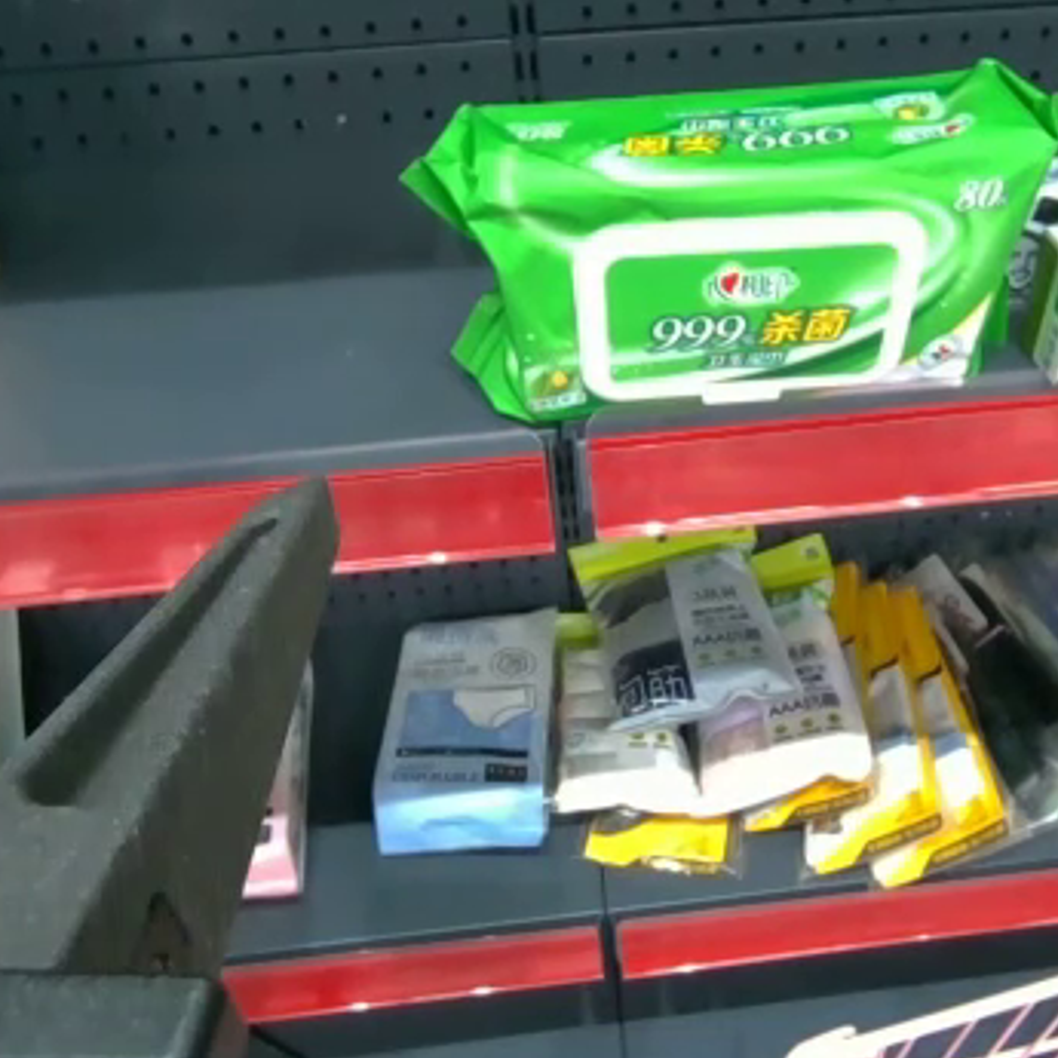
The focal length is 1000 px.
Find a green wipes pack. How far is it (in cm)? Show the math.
Pixel: (746, 240)
Endpoints: (734, 93), (760, 395)
Size in the image = sqrt((760 - 734)^2 + (395 - 93)^2) = 303 px
True size: about 10.7 cm
Distance from the camera = focal length * true size / size in the image = 1000 * 10.7 / 303 = 35.3 cm
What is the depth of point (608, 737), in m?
0.74
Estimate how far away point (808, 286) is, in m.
0.34
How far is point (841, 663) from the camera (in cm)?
75.3
